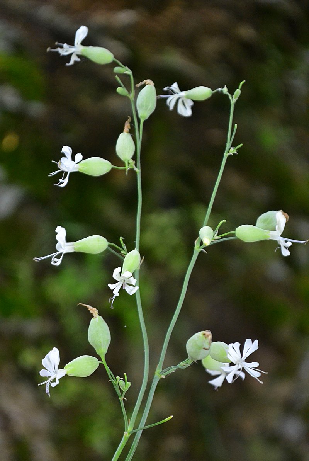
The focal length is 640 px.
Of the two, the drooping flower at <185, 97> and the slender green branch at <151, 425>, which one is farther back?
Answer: The drooping flower.
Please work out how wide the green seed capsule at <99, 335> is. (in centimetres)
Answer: Approx. 0.7 cm.
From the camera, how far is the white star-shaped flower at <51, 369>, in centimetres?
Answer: Approx. 20.7 cm.
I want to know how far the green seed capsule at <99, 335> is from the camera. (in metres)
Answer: Approx. 0.208 m.
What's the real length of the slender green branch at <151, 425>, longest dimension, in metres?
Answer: Approx. 0.014 m.
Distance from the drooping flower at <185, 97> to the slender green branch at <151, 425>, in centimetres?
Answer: Approx. 11.7 cm.
